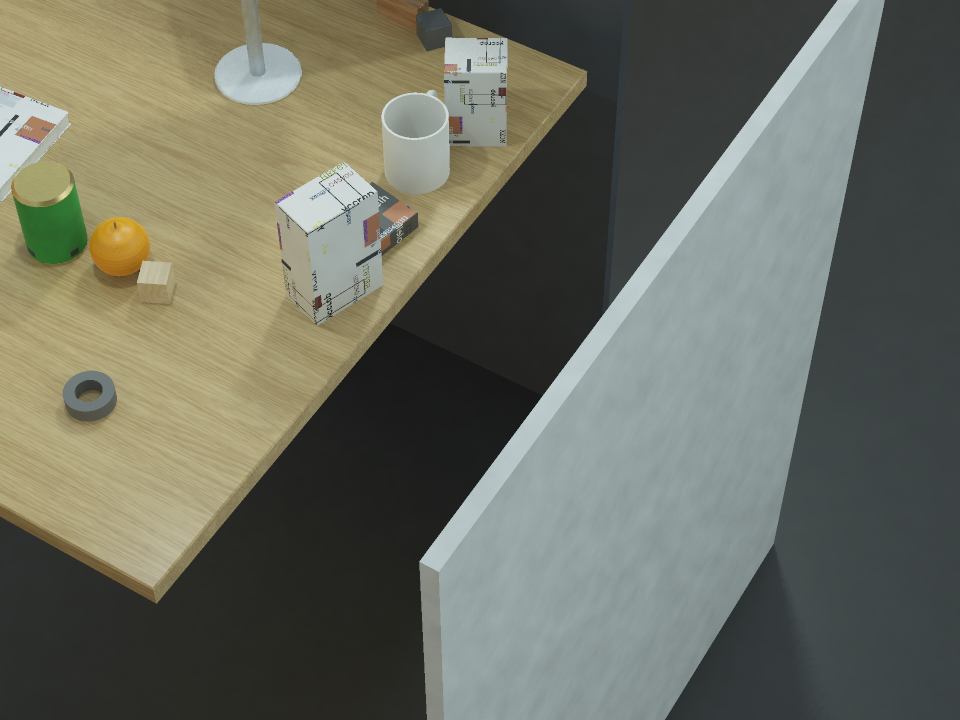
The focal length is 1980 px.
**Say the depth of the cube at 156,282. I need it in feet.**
It's roughly 7.7 feet from the lens.

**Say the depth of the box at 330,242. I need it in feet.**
It's roughly 7.4 feet from the lens.

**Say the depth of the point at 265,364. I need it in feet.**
It's roughly 7.6 feet from the lens.

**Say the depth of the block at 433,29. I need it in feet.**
It's roughly 8.6 feet from the lens.

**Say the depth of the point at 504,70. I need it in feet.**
It's roughly 8.0 feet from the lens.

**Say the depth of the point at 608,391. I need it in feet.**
It's roughly 6.4 feet from the lens.

